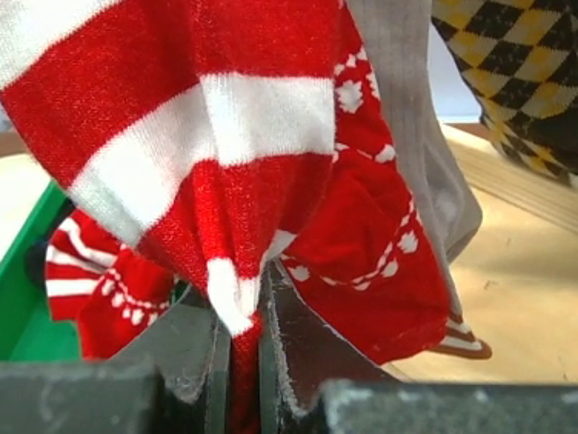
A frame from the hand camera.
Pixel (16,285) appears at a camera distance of fifty-seven centimetres.
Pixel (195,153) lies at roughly ten centimetres from the camera.
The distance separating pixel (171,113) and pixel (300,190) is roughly three centimetres.
